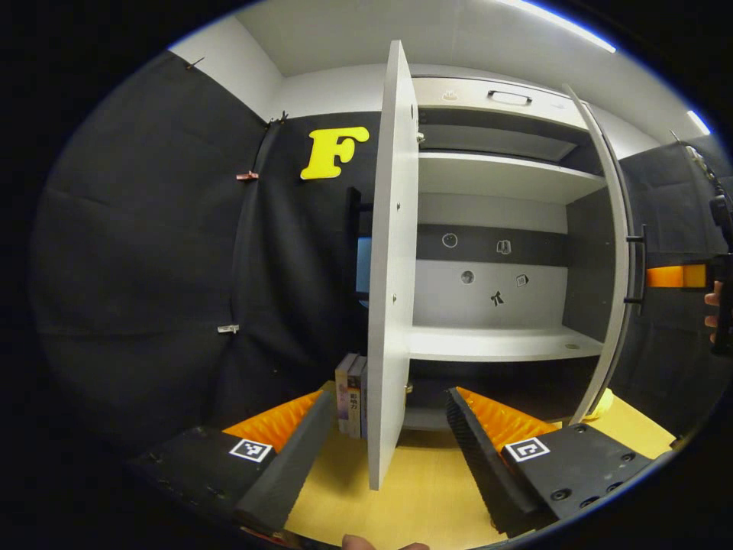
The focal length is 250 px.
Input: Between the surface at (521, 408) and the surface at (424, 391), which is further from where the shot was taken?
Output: the surface at (424, 391)
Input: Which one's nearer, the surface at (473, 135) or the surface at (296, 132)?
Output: the surface at (473, 135)
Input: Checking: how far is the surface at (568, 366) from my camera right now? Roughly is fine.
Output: 467 mm
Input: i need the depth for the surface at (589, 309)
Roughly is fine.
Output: 434 mm
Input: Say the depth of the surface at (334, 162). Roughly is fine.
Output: 944 mm
